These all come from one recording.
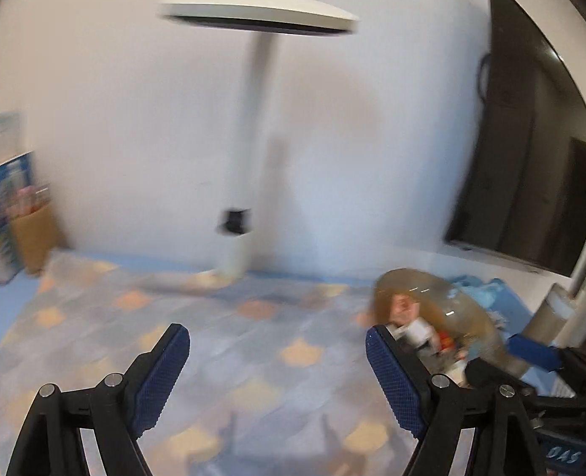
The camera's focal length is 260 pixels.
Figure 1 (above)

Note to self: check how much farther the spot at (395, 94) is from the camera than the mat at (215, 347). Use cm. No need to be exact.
6 cm
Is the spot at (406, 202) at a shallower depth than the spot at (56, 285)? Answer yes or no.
no
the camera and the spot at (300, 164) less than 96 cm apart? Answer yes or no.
yes
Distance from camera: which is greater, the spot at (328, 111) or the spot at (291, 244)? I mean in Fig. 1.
the spot at (291, 244)
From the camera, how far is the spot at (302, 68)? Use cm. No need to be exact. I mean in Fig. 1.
32 cm
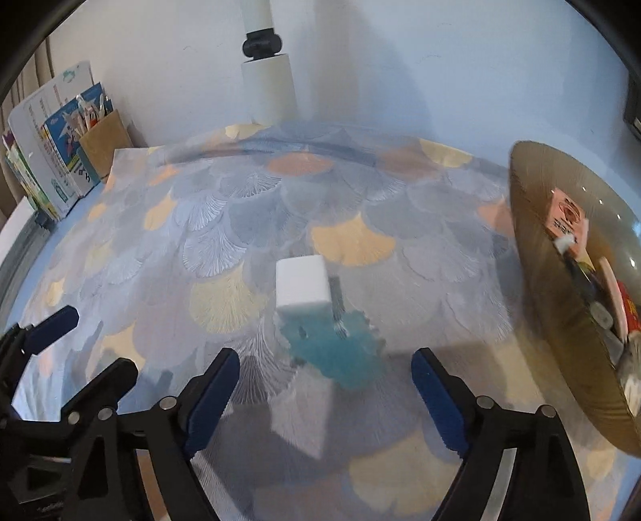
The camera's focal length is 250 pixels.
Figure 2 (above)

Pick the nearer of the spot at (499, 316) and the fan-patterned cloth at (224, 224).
the spot at (499, 316)
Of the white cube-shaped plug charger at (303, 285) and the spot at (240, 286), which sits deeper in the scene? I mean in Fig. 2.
the spot at (240, 286)
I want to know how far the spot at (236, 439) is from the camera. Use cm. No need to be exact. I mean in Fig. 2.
9 cm
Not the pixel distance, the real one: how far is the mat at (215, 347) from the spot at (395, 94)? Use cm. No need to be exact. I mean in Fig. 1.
46 cm
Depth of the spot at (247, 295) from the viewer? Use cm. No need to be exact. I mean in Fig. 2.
15 cm
